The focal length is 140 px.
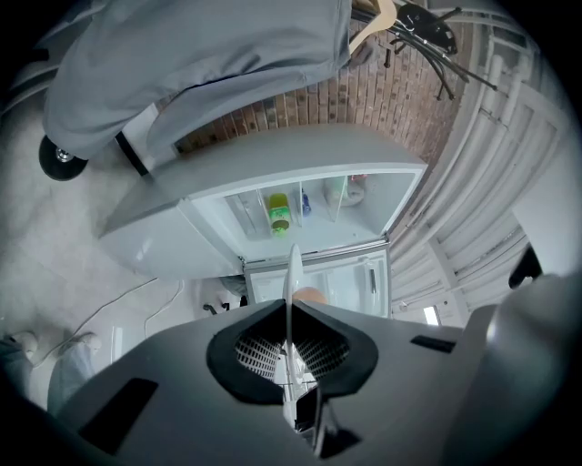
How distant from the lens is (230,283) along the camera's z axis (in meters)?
1.292

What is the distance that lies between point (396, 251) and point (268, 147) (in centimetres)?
235.3

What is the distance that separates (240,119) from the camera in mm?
604

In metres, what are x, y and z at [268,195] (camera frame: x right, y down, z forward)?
(-0.132, -0.247, 0.883)

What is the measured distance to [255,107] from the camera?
0.572 metres

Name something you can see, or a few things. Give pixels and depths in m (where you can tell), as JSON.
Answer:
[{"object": "green bottle", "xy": [279, 213], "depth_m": 0.723}, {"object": "egg", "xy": [312, 295]}]

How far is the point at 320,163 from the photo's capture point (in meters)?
0.350

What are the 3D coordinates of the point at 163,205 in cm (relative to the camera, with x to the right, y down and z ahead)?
(-36.3, -8.0, 31.3)

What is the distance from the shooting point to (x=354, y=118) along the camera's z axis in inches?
25.62

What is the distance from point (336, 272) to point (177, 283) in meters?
1.129

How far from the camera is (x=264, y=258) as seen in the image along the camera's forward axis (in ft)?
2.338

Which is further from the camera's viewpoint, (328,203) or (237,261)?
(328,203)

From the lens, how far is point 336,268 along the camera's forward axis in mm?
648

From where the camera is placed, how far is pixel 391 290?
0.643m

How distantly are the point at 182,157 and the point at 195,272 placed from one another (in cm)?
66.2

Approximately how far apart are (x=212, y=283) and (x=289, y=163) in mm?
1445

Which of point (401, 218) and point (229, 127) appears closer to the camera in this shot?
point (229, 127)

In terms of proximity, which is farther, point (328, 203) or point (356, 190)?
point (328, 203)
